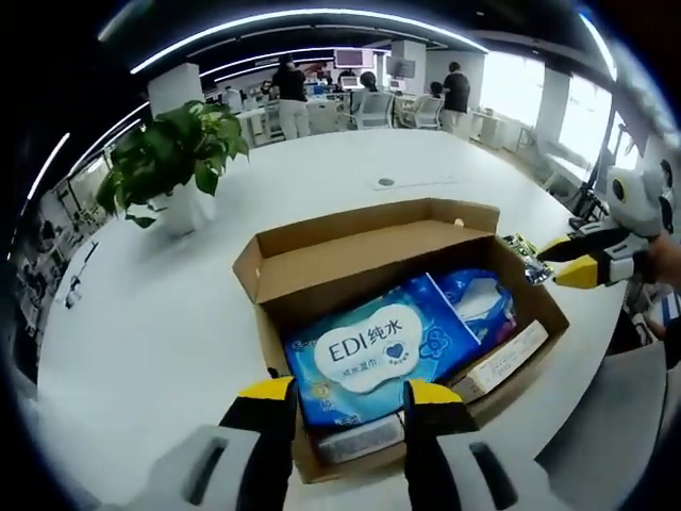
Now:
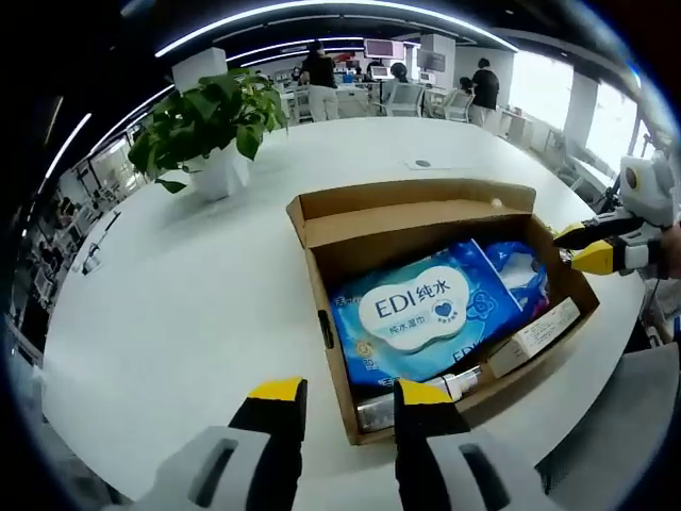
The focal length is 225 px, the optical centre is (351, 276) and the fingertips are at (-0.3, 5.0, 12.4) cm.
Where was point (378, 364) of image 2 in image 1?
[335, 404]
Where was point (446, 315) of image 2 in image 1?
[398, 356]
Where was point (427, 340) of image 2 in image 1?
[379, 381]
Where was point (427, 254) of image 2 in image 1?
[379, 294]
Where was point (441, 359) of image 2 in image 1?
[394, 398]
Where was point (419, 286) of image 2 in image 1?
[371, 328]
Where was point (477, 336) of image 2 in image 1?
[429, 376]
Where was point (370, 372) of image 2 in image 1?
[327, 412]
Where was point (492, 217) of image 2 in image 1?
[448, 247]
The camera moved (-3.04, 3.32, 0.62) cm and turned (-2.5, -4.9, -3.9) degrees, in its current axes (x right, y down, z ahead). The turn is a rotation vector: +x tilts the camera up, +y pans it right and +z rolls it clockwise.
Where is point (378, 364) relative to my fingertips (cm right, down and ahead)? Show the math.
In image 1: (335, 404)
Lens distortion: too large to triangulate
Depth by eye ≈ 18.3 cm
Right of the camera ≈ 2.3 cm
Down from the camera ≈ 7.6 cm
From the fingertips = (right, down, depth) - fingertips = (2.3, 7.6, 18.3) - (-0.3, 5.0, 12.4) = (2.6, 2.6, 5.9) cm
Is that point where the fingertips would close? no
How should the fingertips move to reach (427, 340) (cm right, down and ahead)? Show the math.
In image 1: (379, 381)
Lens distortion: too large to triangulate
Depth by eye ≈ 18.0 cm
Right of the camera ≈ 6.5 cm
Down from the camera ≈ 5.4 cm
From the fingertips = (right, down, depth) - fingertips = (6.5, 5.4, 18.0) - (-0.3, 5.0, 12.4) = (6.8, 0.4, 5.6) cm
Is that point where the fingertips would close? no
